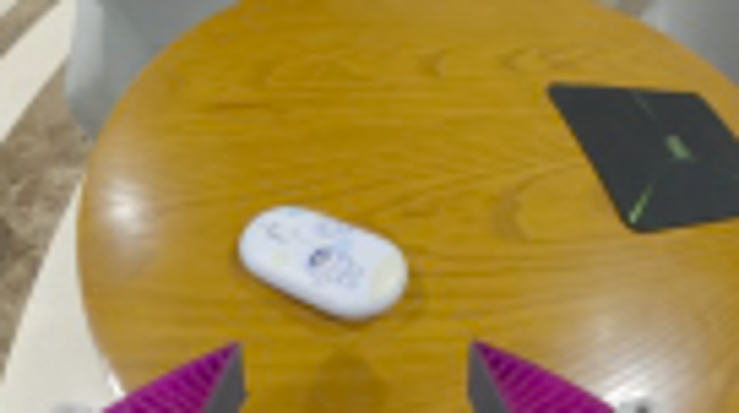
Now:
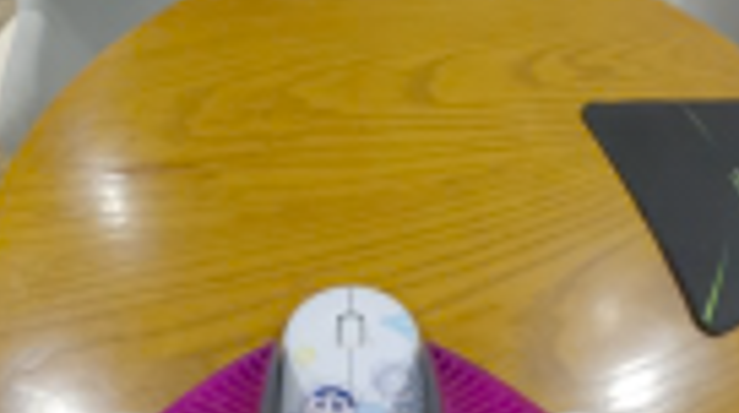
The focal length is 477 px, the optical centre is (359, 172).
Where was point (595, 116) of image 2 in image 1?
[556, 91]
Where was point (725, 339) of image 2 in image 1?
[648, 237]
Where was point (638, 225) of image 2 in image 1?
[581, 158]
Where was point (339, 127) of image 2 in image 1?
[372, 87]
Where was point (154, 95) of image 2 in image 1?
[236, 61]
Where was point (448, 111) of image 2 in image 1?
[448, 82]
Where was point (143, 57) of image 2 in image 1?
[223, 36]
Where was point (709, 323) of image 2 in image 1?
[633, 224]
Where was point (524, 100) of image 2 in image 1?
[504, 79]
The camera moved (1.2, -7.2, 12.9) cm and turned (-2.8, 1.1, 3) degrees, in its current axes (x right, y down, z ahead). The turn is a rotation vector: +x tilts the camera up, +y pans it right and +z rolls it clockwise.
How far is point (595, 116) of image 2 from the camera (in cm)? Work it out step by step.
Same point in image 1: (556, 91)
Lens distortion: too large to triangulate
Depth by eye ≈ 32.3 cm
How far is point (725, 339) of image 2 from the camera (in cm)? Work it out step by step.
Same point in image 1: (648, 237)
Lens distortion: too large to triangulate
Depth by eye ≈ 19.7 cm
